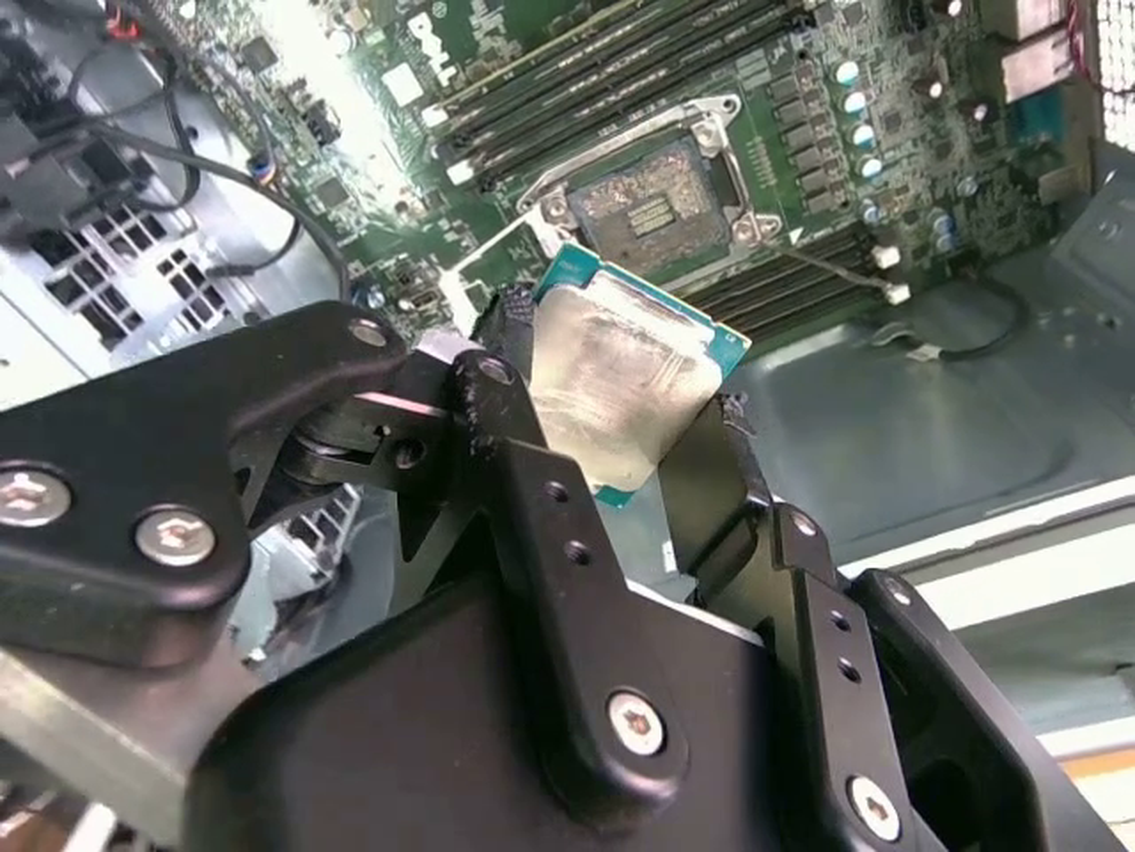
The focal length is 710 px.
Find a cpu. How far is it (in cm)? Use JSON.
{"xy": [621, 384], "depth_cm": 14.7}
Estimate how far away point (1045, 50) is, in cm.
24.6
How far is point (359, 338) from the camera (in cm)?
10.2
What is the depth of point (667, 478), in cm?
15.4
